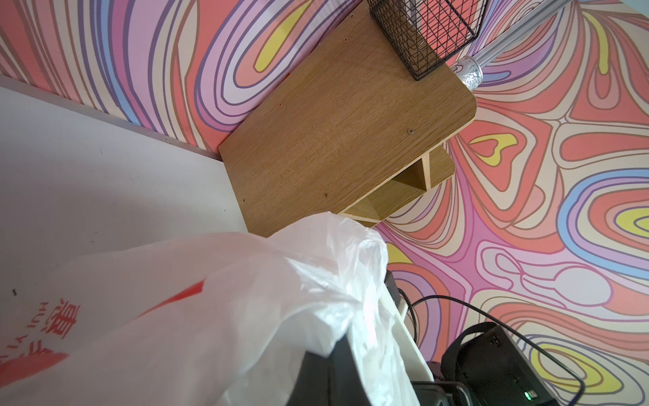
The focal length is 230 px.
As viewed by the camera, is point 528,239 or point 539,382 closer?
point 539,382

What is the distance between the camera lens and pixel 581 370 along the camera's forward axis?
0.51m

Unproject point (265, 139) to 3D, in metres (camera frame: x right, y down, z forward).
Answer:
(-0.117, -0.107, 0.434)

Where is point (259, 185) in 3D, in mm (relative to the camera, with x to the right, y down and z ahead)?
(-127, -25, 427)

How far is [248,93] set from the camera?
43.4cm

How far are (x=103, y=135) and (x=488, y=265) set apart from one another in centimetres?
81.9

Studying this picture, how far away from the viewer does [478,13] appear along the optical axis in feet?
1.79

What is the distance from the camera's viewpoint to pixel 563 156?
1.847 feet

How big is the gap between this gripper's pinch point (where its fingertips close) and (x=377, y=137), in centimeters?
29.4

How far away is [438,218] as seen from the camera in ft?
2.19

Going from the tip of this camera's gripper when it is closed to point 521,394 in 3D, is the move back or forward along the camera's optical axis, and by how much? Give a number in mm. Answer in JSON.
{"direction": "forward", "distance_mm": 92}

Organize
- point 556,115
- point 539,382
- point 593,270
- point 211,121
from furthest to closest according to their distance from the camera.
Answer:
point 556,115 → point 593,270 → point 211,121 → point 539,382

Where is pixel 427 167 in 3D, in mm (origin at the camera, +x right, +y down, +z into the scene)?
(172, -51, 388)

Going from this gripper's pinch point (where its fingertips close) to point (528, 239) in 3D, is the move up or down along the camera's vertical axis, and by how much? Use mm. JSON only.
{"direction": "down", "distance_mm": 42}

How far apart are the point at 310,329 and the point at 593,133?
82.0 centimetres

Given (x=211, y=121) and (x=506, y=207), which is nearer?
(x=211, y=121)

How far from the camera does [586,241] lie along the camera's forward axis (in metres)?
0.53

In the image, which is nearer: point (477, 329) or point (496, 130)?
point (477, 329)

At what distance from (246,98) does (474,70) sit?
1.337ft

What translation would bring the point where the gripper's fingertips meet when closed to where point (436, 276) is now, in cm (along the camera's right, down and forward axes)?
(31.6, 15.3, 55.4)

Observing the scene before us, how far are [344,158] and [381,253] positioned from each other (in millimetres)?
241

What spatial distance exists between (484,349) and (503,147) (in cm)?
59.3

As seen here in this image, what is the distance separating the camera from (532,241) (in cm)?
56.7

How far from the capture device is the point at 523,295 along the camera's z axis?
0.56 meters

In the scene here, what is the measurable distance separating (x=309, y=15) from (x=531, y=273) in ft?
2.39

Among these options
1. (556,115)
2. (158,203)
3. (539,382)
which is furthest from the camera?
(556,115)

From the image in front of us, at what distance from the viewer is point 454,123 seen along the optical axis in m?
0.30
